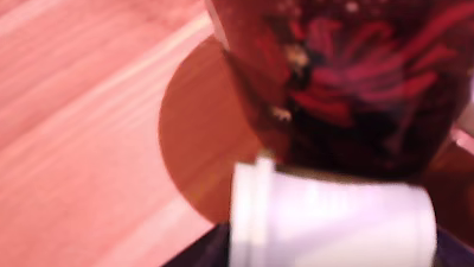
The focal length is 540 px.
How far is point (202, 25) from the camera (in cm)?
18.7
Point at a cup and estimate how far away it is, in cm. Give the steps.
Position in the image: (312, 240)
Edges: (230, 237), (435, 247)
Size in the image = sqrt((435 - 230)^2 + (247 - 237)^2) = 205 px
Actual size ≈ 4.2 cm
Distance = focal length * actual size / size in the image = 540 * 4.2 / 205 = 11.1 cm
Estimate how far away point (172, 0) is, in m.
0.194
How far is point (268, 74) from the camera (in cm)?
11.5
